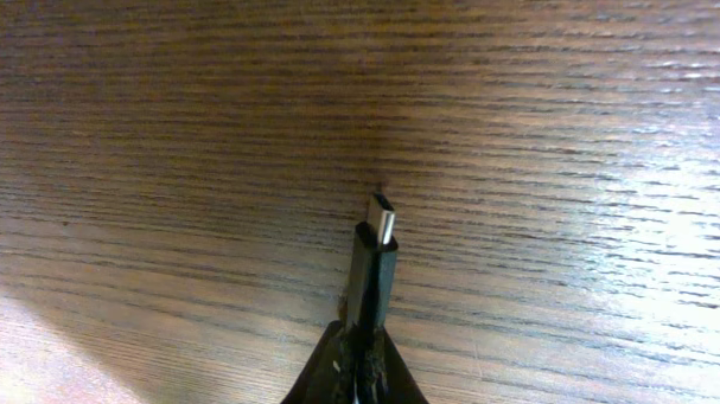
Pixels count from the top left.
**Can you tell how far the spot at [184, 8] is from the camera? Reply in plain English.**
The camera is 6.6 cm from the spot at [184, 8].

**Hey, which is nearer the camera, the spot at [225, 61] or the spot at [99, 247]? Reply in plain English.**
the spot at [225, 61]

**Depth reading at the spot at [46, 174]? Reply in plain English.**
Around 9.8 cm.

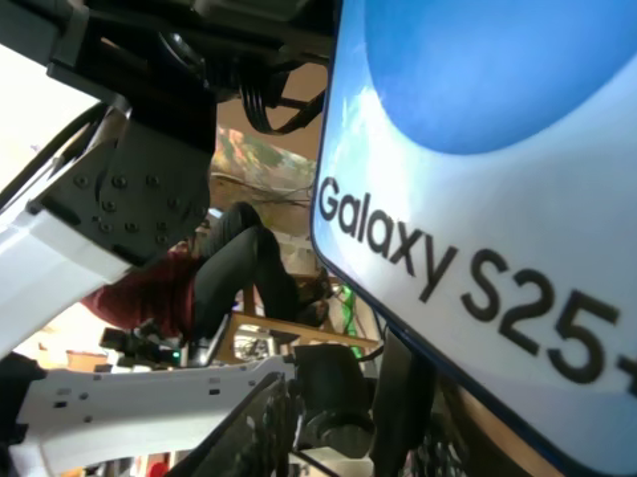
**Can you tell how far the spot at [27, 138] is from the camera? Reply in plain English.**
The camera is 240.5 cm from the spot at [27, 138].

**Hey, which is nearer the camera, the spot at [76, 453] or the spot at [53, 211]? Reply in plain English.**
the spot at [53, 211]

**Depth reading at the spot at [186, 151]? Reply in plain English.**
Around 19.4 cm.

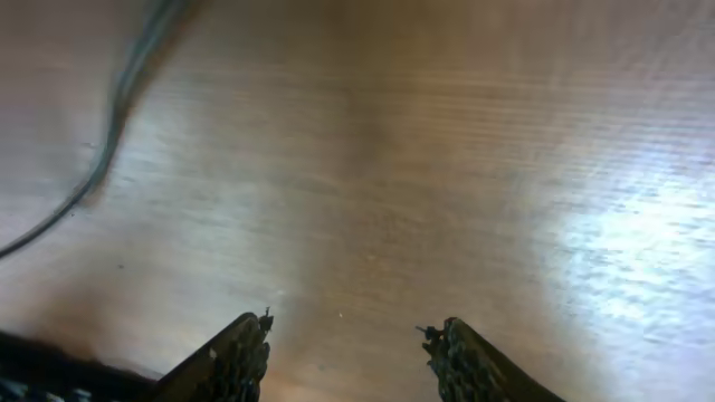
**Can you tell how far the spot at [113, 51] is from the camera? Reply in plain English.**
The camera is 14.5 cm from the spot at [113, 51].

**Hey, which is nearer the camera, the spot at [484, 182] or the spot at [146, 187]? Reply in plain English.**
the spot at [484, 182]

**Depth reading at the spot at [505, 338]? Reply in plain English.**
Around 16.6 cm.

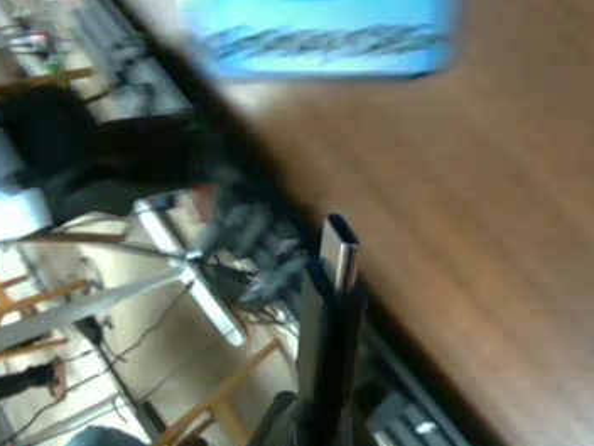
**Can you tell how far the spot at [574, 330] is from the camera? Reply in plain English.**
The camera is 31.9 cm from the spot at [574, 330].

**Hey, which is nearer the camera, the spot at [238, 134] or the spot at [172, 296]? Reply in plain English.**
the spot at [238, 134]

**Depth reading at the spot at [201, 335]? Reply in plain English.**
Around 209.3 cm.

